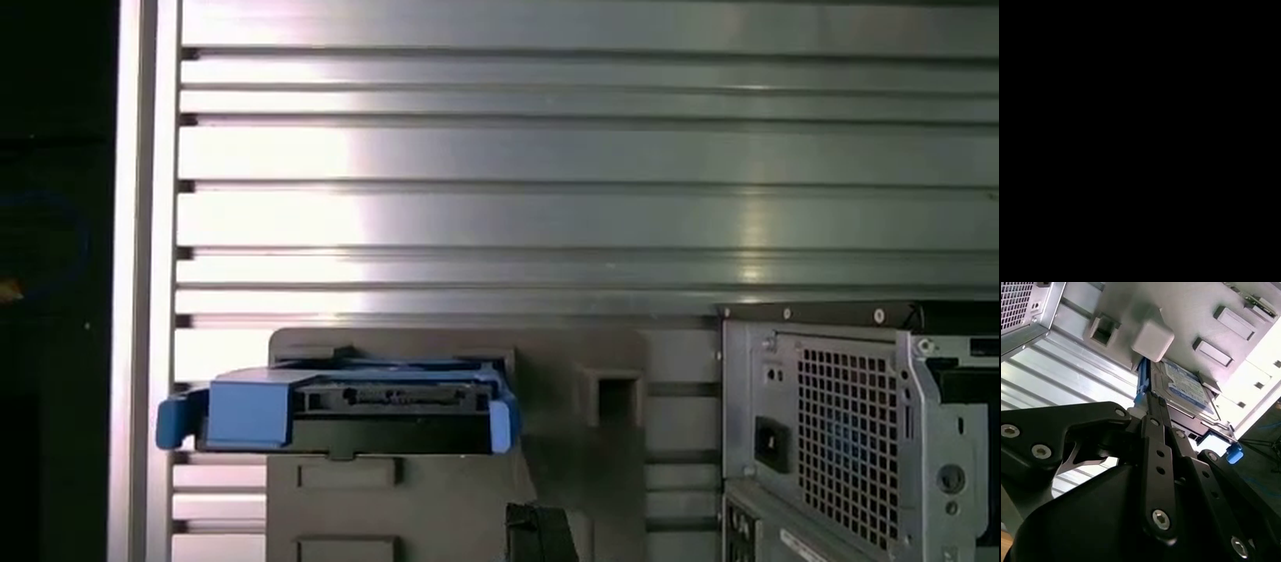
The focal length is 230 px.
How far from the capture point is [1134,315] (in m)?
0.307

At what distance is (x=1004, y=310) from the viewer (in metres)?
0.209

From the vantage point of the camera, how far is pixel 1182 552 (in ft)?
0.209

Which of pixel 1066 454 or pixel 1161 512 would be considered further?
pixel 1066 454

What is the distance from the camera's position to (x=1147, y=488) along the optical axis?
0.073 metres

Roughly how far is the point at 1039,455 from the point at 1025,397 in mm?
353

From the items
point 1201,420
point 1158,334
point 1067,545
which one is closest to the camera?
point 1067,545

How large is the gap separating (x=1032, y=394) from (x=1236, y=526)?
14.96 inches

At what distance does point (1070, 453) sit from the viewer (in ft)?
0.320

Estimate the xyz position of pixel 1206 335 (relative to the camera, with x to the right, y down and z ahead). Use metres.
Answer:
(0.090, -0.118, 0.316)

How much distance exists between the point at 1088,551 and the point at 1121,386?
32.7 cm

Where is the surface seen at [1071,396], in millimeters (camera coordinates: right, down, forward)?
(-115, -43, 379)

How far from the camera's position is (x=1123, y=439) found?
114mm

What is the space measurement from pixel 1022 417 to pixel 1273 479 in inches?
70.29

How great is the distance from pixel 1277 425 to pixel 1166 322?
4.215 feet

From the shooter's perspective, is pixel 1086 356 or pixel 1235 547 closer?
pixel 1235 547

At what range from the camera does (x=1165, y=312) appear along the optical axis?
303 mm

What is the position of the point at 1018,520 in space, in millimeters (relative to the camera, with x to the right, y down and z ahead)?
(-35, 28, 65)

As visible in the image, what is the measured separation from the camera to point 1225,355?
32.4cm

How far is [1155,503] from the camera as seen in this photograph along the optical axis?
6.9 centimetres

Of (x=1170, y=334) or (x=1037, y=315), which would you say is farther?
(x=1037, y=315)

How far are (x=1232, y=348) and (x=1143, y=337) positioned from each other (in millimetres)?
189

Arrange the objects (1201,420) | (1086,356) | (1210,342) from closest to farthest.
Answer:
1. (1201,420)
2. (1210,342)
3. (1086,356)
